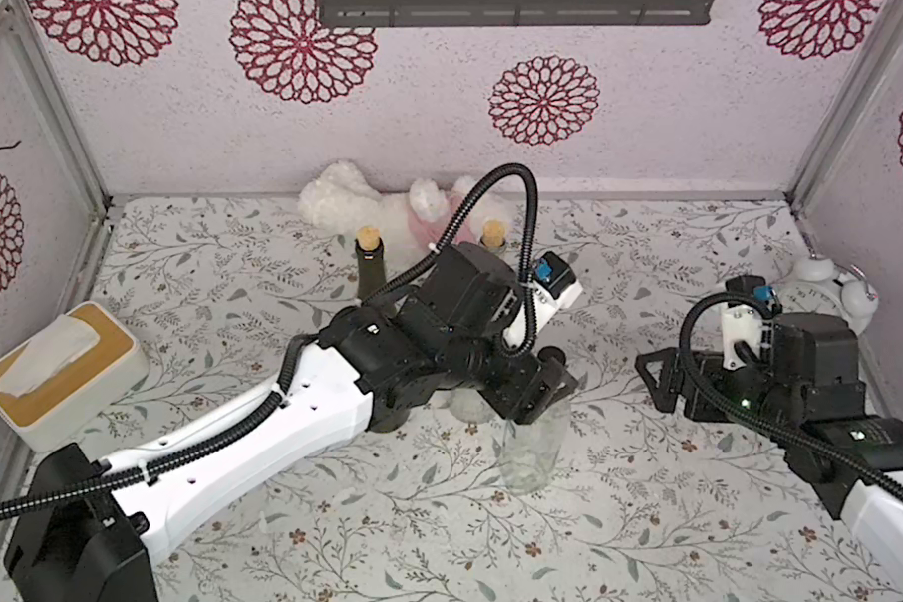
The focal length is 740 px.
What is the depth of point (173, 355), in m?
1.046
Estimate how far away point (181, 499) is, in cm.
44.8
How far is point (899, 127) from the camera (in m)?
1.044
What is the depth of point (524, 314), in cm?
64.6
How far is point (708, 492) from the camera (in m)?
0.918
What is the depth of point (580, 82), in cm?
112.6
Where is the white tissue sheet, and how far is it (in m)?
(57, 343), 0.989 m
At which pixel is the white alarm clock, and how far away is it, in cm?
(847, 294), 96.3 cm
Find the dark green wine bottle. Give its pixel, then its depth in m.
(371, 261), 0.744 m
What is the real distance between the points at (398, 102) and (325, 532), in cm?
63.3
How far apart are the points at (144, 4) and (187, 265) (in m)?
0.383
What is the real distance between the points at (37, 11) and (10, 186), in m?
0.243
